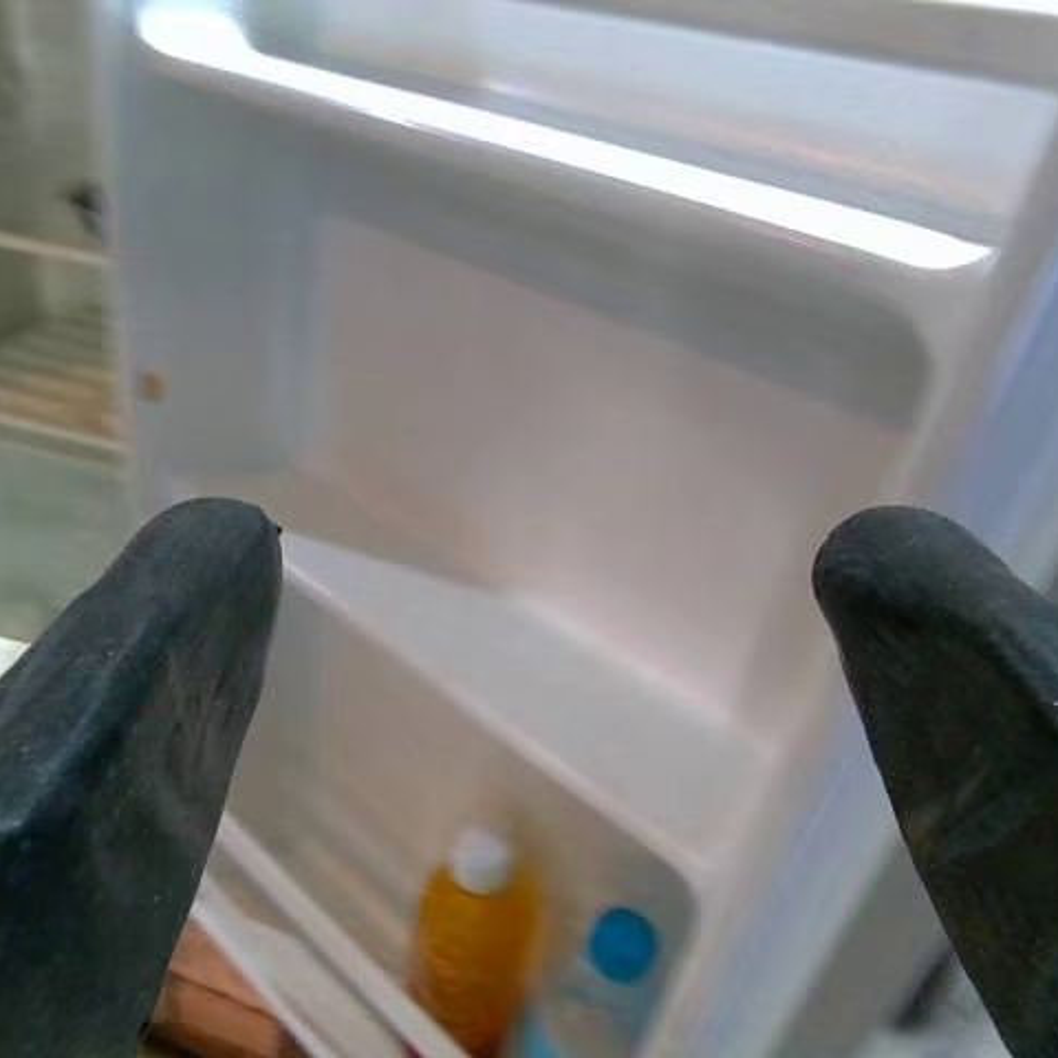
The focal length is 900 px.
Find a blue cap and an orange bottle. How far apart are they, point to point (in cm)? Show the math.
Blue cap: pixel (622, 944), depth: about 38.4 cm
Orange bottle: pixel (470, 935), depth: about 44.2 cm
Offset across the image: about 7.1 cm
Depth offset = 44.2 - 38.4 = 5.8 cm
Straight-line distance = sqrt(offset across the image^2 + depth offset^2) = sqrt(7.1^2 + 5.8^2) = 9.2 cm
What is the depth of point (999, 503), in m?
0.199
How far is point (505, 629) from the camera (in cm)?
37.7
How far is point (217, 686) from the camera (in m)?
0.083
